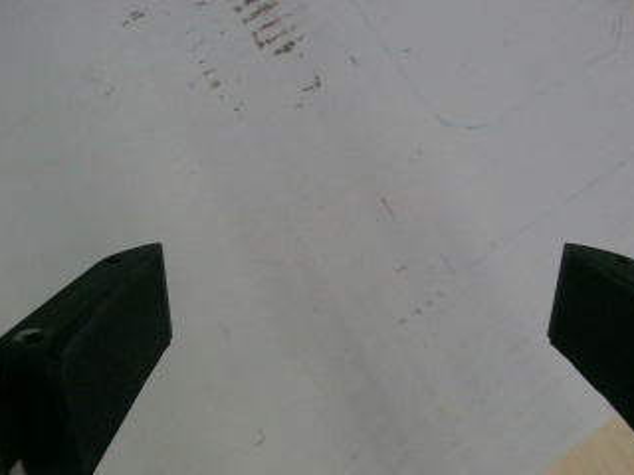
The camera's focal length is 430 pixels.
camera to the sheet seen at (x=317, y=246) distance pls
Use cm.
26.6
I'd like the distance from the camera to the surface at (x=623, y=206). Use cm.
28.5
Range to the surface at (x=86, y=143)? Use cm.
27.0
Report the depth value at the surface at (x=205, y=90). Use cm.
28.3
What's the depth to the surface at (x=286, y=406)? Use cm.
24.5
